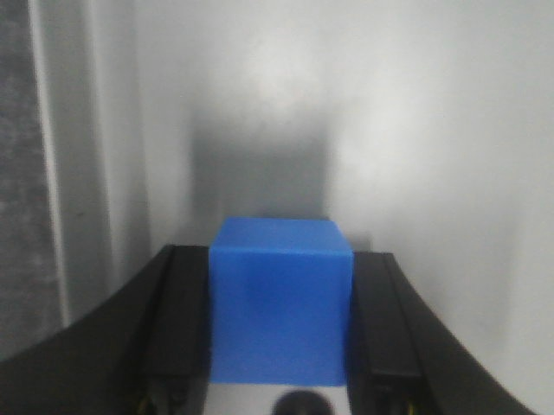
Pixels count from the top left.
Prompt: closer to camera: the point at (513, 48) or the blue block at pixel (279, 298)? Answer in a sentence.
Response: From the camera's viewpoint, the closer of the point at (513, 48) and the blue block at pixel (279, 298) is the blue block at pixel (279, 298).

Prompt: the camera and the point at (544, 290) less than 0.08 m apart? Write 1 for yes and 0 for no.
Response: 0

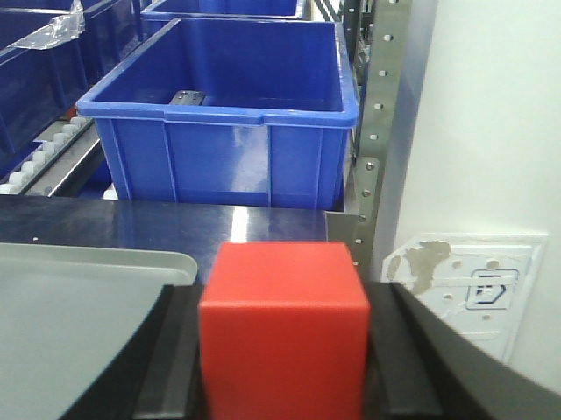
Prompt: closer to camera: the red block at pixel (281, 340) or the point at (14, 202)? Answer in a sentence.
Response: From the camera's viewpoint, the closer of the red block at pixel (281, 340) and the point at (14, 202) is the red block at pixel (281, 340).

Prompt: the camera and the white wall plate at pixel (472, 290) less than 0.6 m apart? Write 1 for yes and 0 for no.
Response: 0

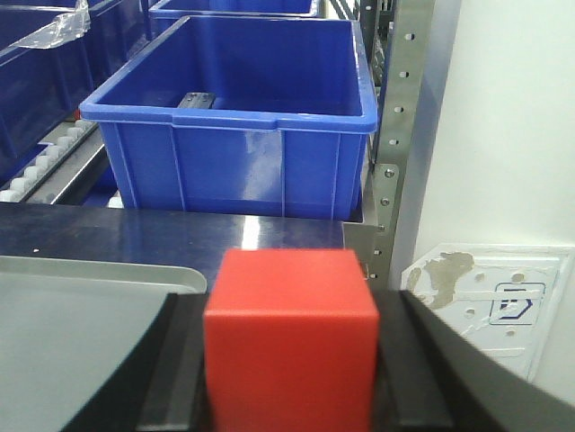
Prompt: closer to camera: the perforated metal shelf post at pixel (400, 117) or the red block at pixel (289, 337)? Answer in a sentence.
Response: From the camera's viewpoint, the closer of the perforated metal shelf post at pixel (400, 117) and the red block at pixel (289, 337) is the red block.

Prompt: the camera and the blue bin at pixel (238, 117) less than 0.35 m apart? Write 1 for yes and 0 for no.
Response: 0

